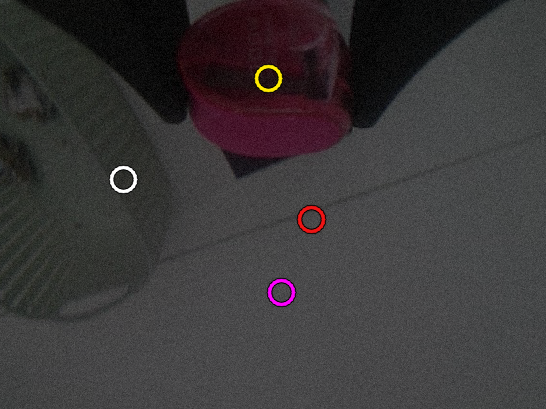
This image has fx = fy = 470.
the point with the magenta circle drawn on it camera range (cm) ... 43
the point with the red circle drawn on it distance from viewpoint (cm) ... 39
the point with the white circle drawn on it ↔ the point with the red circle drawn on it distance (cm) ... 15
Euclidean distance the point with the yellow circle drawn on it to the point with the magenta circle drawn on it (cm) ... 35
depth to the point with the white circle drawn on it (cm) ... 31
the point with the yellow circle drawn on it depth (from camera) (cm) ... 10
